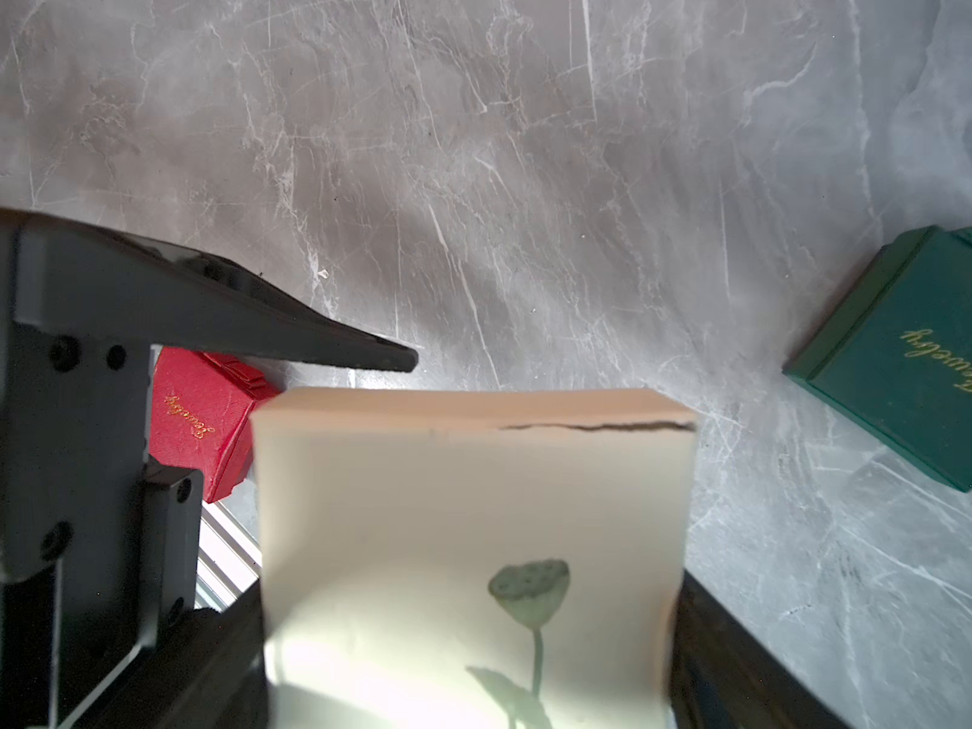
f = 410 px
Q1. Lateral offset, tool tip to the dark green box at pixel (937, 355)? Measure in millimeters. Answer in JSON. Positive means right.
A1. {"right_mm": 216}

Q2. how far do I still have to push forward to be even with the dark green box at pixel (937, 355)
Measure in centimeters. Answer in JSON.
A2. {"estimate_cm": 11.0}

